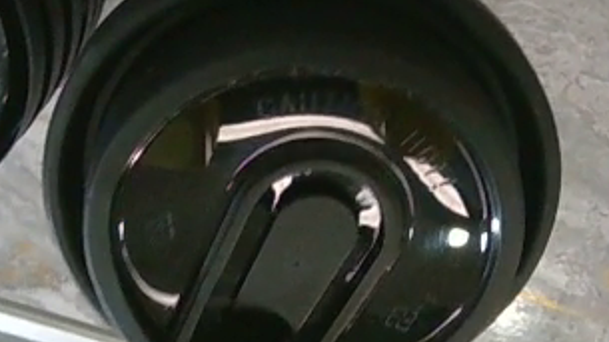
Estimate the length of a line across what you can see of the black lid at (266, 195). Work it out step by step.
Physical size ≈ 7.9 cm
Endpoints: (114, 321), (488, 14)
Size in the image = √((488 − 114)² + (321 − 14)²) = 484 px
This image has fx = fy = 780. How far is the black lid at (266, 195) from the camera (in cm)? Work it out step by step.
Distance = focal length × physical size / size in the image = 780 × 7.9 / 484 = 12.7 cm
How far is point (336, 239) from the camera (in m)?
0.126
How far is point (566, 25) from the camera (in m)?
0.240
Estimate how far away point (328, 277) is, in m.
0.130
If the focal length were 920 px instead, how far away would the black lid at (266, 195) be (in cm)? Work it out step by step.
Distance = focal length × physical size / size in the image = 920 × 7.9 / 484 = 15.0 cm
